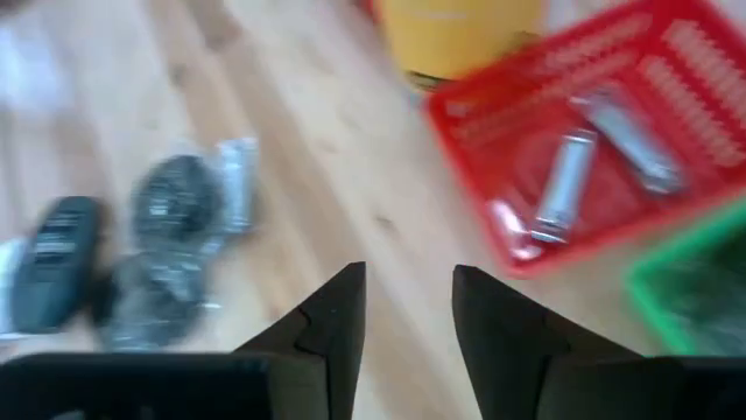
How far does the green basket at [646, 279] sit from the gripper fingertips?
Options: 0.12 m | 0.19 m
0.12 m

From the jaws, how far left or right is the red basket at [661, 46]?
Options: left 0.16 m | right 0.16 m
right 0.16 m

After a 0.2 m push forward along its pointing axis, is the end effector still shy of the red basket at [661, 46]?
Options: Yes | No
No

How far above or below the gripper's pointing line does the red basket at [661, 46] sit in the in-hand camera?
Options: up 0.07 m | down 0.07 m
up 0.07 m

